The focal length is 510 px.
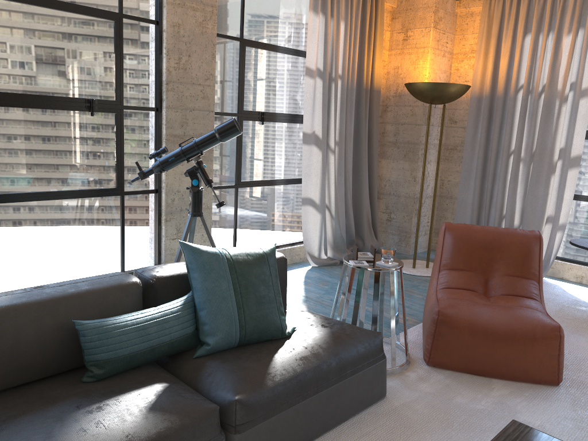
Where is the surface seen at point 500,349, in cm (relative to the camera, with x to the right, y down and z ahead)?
(117, 73, 289)

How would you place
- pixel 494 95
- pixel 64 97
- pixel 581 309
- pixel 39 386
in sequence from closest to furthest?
pixel 39 386, pixel 64 97, pixel 581 309, pixel 494 95

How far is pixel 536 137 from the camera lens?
5.02 m

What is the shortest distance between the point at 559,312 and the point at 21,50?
4319 millimetres

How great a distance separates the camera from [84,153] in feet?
11.6

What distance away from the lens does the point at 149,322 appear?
2075 mm

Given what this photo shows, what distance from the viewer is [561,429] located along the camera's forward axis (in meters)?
2.44

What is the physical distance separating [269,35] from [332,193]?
1.57 meters

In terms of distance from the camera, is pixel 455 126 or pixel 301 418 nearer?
pixel 301 418

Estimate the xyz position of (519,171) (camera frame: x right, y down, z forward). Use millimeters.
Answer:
(2257, -490, 5086)

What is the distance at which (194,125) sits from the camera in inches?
159

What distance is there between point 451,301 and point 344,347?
41.0 inches

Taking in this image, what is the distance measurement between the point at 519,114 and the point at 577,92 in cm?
53

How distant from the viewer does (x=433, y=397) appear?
2.70 m

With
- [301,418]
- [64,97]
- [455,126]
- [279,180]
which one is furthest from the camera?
[455,126]

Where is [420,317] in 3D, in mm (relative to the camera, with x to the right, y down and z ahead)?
(956, 735, 3846)

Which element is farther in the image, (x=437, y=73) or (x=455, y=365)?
(x=437, y=73)

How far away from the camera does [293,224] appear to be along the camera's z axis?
5164mm

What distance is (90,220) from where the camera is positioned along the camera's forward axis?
3636mm

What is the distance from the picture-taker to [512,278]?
3.37 meters

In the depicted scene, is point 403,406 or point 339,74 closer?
point 403,406

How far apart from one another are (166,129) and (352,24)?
2.25 meters

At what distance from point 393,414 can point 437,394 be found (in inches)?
14.0
